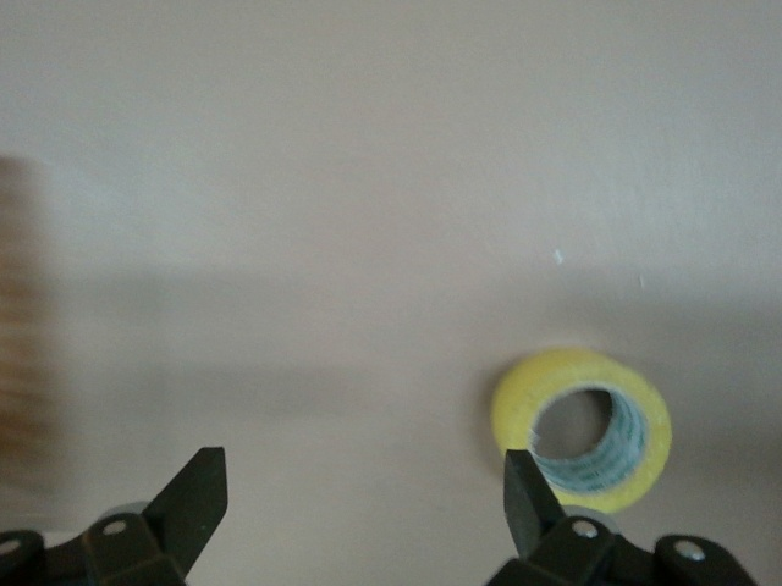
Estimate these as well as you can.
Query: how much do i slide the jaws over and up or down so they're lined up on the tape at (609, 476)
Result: 16.0 cm to the right, then 7.8 cm down
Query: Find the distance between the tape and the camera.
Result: around 33.0 cm
